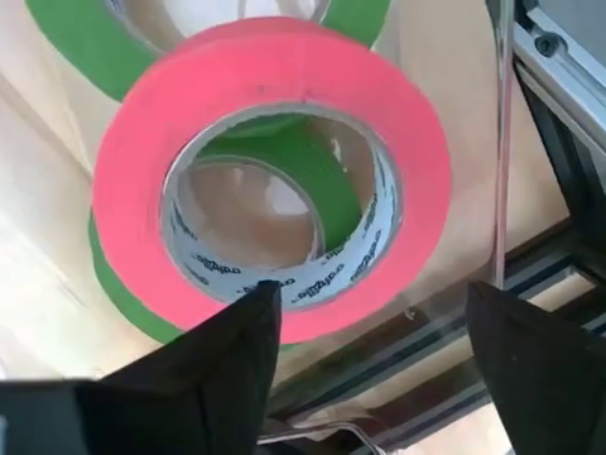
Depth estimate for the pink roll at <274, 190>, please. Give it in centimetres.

20.1 centimetres

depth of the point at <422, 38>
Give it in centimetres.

18.1 centimetres

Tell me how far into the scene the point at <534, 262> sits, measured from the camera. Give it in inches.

8.2 inches

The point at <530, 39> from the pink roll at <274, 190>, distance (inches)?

5.3 inches

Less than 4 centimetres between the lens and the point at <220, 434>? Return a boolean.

false

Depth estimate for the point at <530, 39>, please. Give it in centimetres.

17.4 centimetres

